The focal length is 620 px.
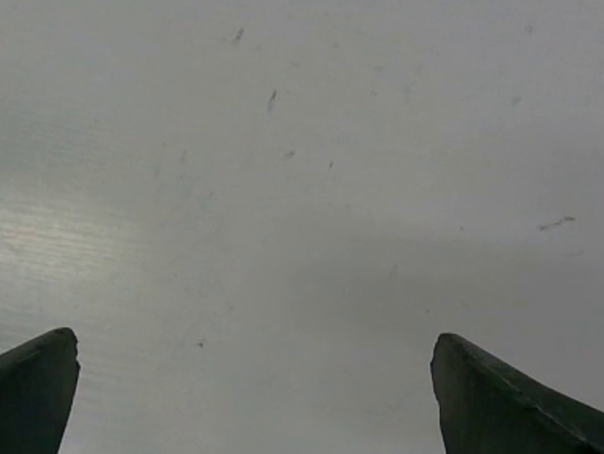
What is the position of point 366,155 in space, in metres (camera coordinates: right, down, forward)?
(0.031, -0.034, 0.305)

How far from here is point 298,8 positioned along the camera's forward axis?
0.317 metres

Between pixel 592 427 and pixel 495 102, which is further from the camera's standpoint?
pixel 495 102

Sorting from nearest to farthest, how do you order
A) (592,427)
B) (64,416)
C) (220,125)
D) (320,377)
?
(592,427) → (64,416) → (320,377) → (220,125)

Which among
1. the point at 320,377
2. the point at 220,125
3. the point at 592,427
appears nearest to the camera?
the point at 592,427

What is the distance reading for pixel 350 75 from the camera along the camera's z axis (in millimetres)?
312

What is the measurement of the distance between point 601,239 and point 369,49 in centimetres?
14.6

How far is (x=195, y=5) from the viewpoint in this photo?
31.3 centimetres

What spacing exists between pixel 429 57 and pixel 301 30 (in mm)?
65

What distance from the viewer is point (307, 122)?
1.003 ft

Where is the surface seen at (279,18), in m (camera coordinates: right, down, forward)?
(-0.012, -0.103, 0.315)

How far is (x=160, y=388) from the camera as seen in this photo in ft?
0.902

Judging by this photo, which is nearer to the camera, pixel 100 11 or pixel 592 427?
pixel 592 427

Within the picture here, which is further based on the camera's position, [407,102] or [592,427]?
[407,102]

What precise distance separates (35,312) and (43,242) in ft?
0.106

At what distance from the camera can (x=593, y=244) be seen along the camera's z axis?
30.5cm

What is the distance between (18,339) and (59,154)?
8.8cm

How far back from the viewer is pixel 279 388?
27.9 centimetres

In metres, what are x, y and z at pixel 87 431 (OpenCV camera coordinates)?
(-0.096, 0.091, 0.268)

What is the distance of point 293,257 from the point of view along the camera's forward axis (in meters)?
0.292

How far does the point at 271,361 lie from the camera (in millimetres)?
281

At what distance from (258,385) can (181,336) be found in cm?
4.2

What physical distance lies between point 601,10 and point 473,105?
8.7 cm
